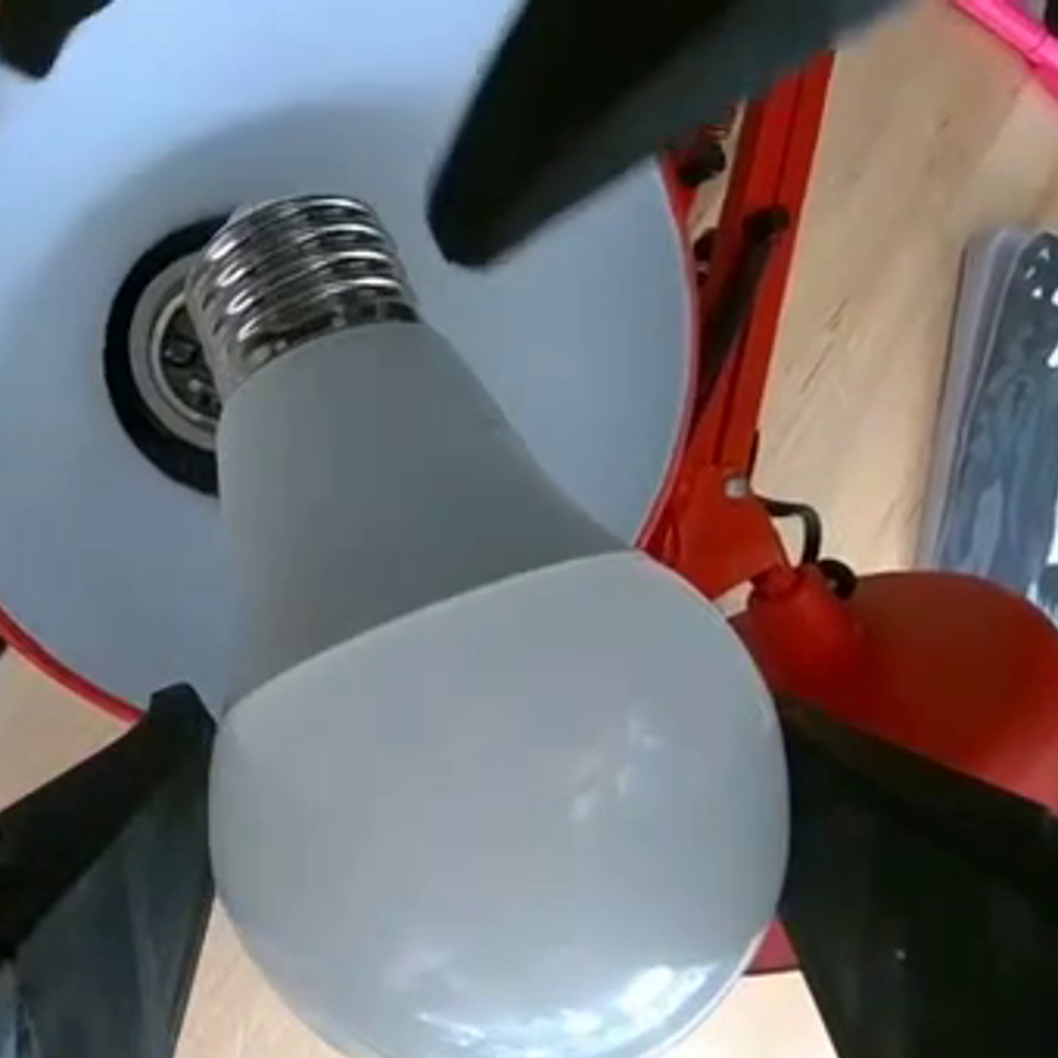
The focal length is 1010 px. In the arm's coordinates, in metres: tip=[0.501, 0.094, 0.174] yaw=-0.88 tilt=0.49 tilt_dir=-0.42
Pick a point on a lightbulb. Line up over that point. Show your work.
Lightbulb: pixel (496, 763)
Going straight down, the gripper lands at: (490, 737)
Offset right in the picture: about -0.013 m
Offset up in the picture: about 0.006 m, ignoring height (the point only appears below the landing spot because of the viewpoint)
Picture right, in the arm's axes = (cos(yaw), sin(yaw)) = (cos(-0.88), sin(-0.88)) = (0.637, -0.771)
Picture up, in the arm's axes = (-sin(yaw), cos(yaw)) = (0.771, 0.637)
Move = offset right * picture right + offset up * picture up = -0.013 * (0.637, -0.771) + 0.006 * (0.771, 0.637) = (-0.004, 0.014) m
Target = tip + move = (0.501, 0.094) + (-0.004, 0.014) = (0.497, 0.108) m
Length of the move = sqrt((-0.004)^2 + 0.014^2) = 0.015 m
Already lined up (within 0.02 m)? 0.015 < 0.02, so yes
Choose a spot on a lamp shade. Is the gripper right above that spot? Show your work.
Lamp shade: pixel (213, 107)
Going straight down, the gripper lands at: (490, 737)
Offset right in the picture: about -0.005 m
Offset up in the picture: about 0.085 m
Picture right, in the arm's axes = (cos(yaw), sin(yaw)) = (cos(-0.88), sin(-0.88)) = (0.637, -0.771)
Picture up, in the arm's axes = (-sin(yaw), cos(yaw)) = (0.771, 0.637)
Move = offset right * picture right + offset up * picture up = -0.005 * (0.637, -0.771) + 0.085 * (0.771, 0.637) = (0.062, 0.058) m
Target = tip + move = (0.501, 0.094) + (0.062, 0.058) = (0.563, 0.152) m
Length of the move = sqrt(0.062^2 + 0.058^2) = 0.085 m
Lined up (within 0.02 m)? 0.085 >= 0.02, so no
